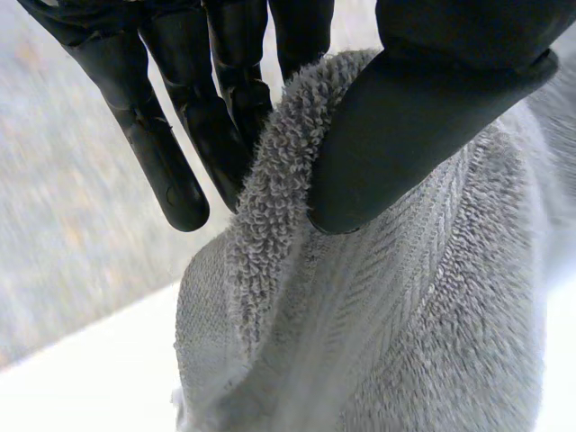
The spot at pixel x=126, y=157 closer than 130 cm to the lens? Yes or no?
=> Yes.
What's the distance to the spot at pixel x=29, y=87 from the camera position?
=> About 50.0 cm.
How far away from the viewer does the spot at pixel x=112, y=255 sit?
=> About 57.1 cm.
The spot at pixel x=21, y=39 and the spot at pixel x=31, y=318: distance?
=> About 40.7 cm.
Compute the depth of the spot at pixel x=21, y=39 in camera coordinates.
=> About 48.9 cm.
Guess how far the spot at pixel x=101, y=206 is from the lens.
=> About 55.5 cm.
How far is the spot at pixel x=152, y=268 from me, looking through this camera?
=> About 59.8 cm.
